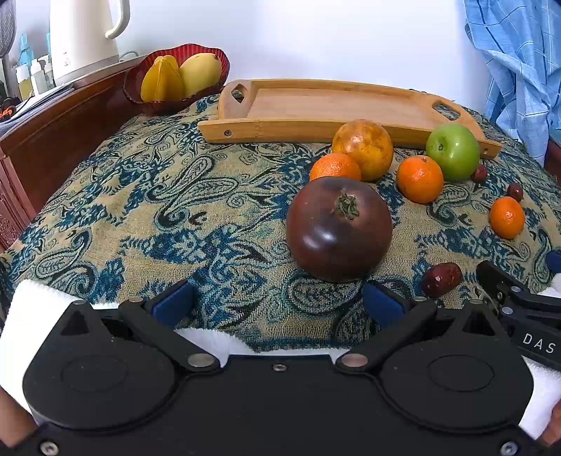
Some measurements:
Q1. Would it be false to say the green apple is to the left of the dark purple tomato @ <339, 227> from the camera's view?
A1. Yes

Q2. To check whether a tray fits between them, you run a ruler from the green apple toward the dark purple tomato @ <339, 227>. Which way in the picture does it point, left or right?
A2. Left

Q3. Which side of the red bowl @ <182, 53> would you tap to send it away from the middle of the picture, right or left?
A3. Right

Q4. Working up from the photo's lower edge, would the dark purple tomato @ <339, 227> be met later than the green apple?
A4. No

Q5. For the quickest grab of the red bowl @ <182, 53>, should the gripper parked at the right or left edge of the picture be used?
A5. Left

